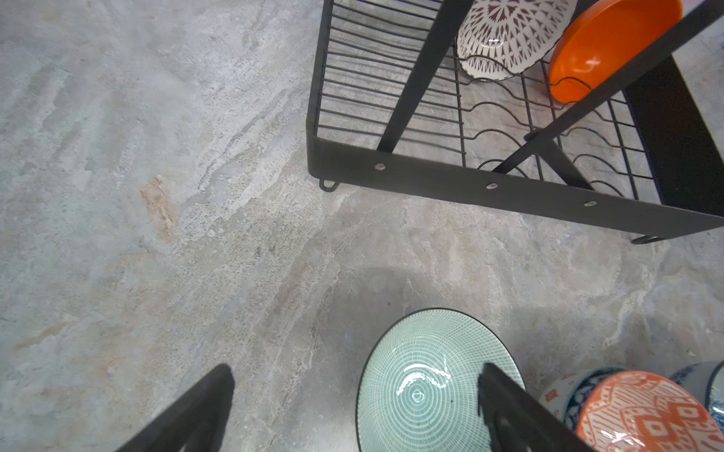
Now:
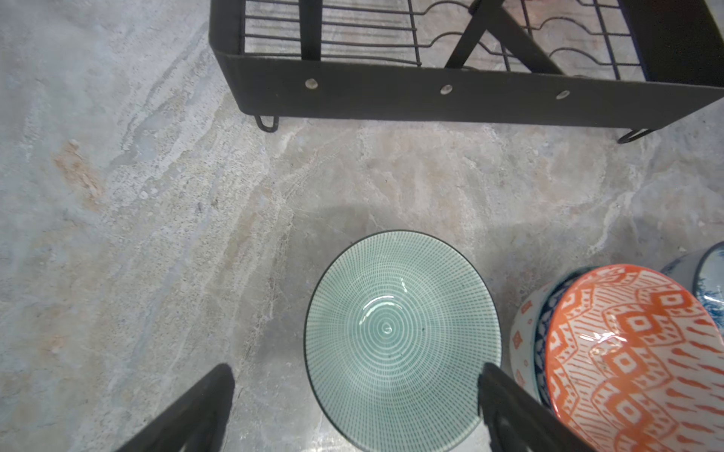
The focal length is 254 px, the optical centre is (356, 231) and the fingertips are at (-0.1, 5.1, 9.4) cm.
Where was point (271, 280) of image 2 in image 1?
[314, 330]
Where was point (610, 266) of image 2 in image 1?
[632, 371]
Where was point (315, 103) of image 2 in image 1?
[378, 180]
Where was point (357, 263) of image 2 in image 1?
[403, 332]
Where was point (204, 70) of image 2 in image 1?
[277, 129]
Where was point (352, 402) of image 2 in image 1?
out of view
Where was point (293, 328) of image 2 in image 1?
[329, 380]
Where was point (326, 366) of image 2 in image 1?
[365, 426]
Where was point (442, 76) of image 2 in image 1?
[492, 177]
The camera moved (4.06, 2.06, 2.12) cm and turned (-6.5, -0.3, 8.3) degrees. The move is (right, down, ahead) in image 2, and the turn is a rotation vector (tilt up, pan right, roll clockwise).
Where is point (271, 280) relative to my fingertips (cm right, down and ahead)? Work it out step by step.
Match in image 1: (314, 330)
Lens distortion: small
Without the rotation = (314, 330) rotated by (6.5, 0.3, -8.3) degrees = (329, 303)
Disparity in x = 329 - 271 = 58 px
Pixels from centre = 329 - 356 = -27 px
Depth = (focal length * move right - pixels from centre * move ahead) / disparity = (254 * 4.06 - (-27) * 2.12) / 58 = (1031.24 - (-57.24)) / 58 = 1088.48 / 58 = 18.8 cm
Right of the camera ≈ -6.3 cm
Down from the camera ≈ 3.4 cm
Offset = (right, down, depth) - fingertips = (-6.3, 3.4, 18.8) - (-0.1, 5.1, 9.4) = (-6.2, -1.7, 9.4) cm
Would the fingertips close on that exact spot? no
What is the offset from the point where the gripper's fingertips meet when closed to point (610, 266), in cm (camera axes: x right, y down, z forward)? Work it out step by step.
Match in image 1: (632, 371)
Lens distortion: small, but non-square pixels can throw off triangulation
Depth ≈ 15.3 cm
Right of the camera = (x - centre x) * depth / focal length = (610 - 356) * 15.3 / 254 = 15.3 cm
Down from the camera = (y - centre y) * depth / focal length = (266 - 231) * 15.3 / 254 = 2.1 cm
Offset = (right, down, depth) - fingertips = (15.3, 2.1, 15.3) - (-0.1, 5.1, 9.4) = (15.4, -3.0, 5.9) cm
Would the fingertips close on that exact spot? no
